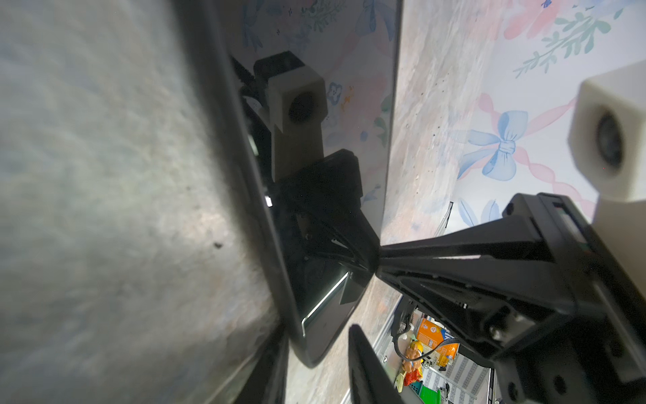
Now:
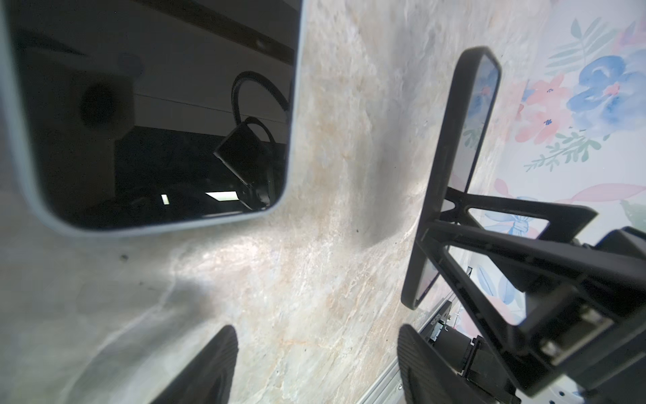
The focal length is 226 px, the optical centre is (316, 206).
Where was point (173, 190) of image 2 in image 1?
moved
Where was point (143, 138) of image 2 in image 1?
moved
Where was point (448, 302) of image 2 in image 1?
hidden
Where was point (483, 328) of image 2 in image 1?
moved
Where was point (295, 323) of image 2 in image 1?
out of view
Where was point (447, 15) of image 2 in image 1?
out of view
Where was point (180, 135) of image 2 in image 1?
moved
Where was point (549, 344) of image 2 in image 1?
moved
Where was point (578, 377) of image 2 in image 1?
moved
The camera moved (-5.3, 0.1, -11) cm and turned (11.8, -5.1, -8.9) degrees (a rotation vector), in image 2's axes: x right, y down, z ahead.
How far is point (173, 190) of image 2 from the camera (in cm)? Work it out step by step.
In image 1: it moved, so can't triangulate
Estimated depth ~ 6.9 cm
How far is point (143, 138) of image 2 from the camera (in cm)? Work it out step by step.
In image 1: it moved, so can't triangulate
Estimated depth ~ 6.1 cm
